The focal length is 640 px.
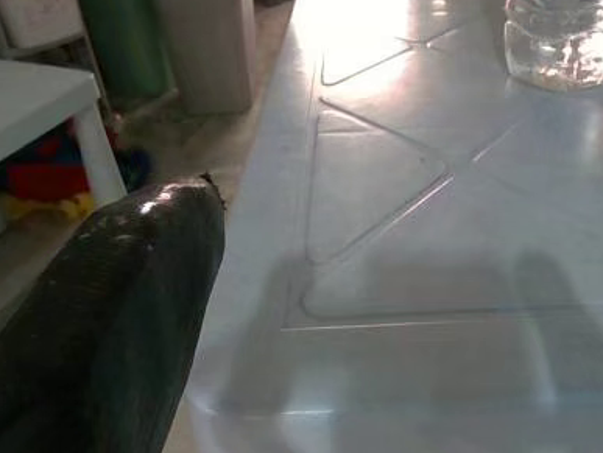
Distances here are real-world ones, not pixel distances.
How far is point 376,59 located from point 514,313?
0.790 feet

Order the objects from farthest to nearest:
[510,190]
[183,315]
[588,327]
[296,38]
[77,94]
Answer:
[77,94]
[296,38]
[510,190]
[588,327]
[183,315]

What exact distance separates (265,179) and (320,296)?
0.08 meters

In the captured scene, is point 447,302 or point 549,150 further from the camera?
point 549,150

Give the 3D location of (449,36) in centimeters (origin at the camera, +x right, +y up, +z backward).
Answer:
(10.3, 13.3, -42.8)

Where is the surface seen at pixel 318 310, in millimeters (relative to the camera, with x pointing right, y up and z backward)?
(6, -27, -209)

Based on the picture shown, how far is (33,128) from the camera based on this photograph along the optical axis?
1.07 metres

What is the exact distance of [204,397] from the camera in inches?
7.32

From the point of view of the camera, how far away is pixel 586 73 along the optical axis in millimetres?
329

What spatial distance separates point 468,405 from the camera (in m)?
0.17

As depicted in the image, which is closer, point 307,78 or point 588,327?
point 588,327

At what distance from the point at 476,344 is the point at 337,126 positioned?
0.16 metres

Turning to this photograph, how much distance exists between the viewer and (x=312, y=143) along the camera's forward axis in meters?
0.30

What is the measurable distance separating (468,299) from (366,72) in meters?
0.21

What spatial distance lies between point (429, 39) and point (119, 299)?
0.40m

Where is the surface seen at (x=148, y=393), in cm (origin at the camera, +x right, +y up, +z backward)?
(-1.7, -1.9, -7.7)

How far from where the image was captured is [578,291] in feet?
0.67

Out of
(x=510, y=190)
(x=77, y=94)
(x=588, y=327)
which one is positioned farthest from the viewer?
(x=77, y=94)

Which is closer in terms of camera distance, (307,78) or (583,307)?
(583,307)

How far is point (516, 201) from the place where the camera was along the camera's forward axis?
0.822 ft

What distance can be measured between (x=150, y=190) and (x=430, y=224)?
0.543 ft

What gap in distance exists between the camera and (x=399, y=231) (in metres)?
0.24

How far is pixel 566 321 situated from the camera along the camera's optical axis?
0.636 ft
